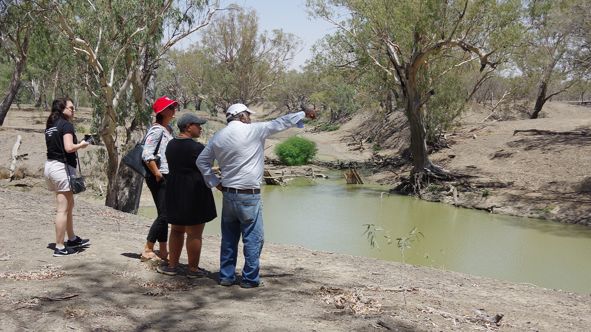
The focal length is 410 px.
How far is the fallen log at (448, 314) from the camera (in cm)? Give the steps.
Edge pixels: (424, 307), (467, 319)
Physical size ≈ 32.4 cm
Size in pixels = √((467 - 424)² + (319 - 307)²) = 45 px
Depth = focal length × physical size / size in pixels = 410 × 32.4 / 45 = 295.2 cm
